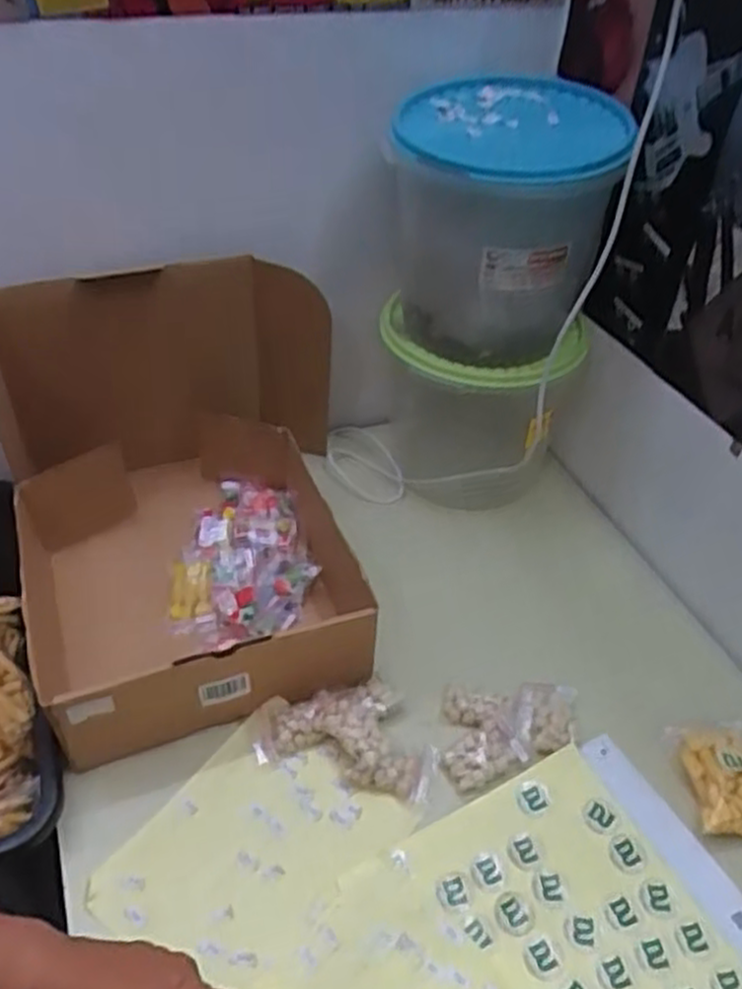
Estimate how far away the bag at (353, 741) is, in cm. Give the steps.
Opposite edges: (261, 712), (430, 759)
Physical span ≈ 14.7 cm
Span in the image = √((430 - 261)² + (759 - 712)²) = 175 px
Focal length ≈ 780 px
Distance = focal length · physical span / span in the image = 780 · 14.7 / 175 = 65.5 cm
